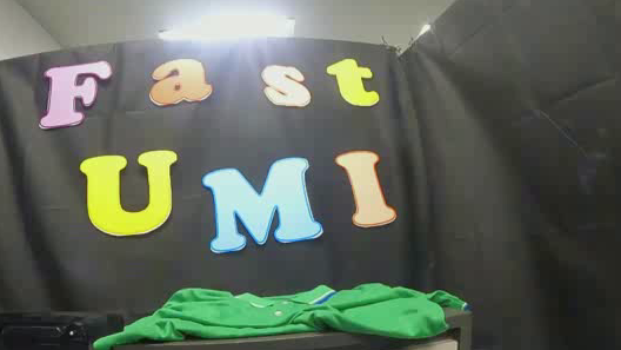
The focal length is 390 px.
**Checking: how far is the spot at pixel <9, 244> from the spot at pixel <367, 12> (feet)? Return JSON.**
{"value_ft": 10.0}

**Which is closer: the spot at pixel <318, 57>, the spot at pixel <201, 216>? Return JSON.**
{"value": "spot at pixel <201, 216>"}

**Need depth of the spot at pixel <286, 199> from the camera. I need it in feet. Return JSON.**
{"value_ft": 4.0}

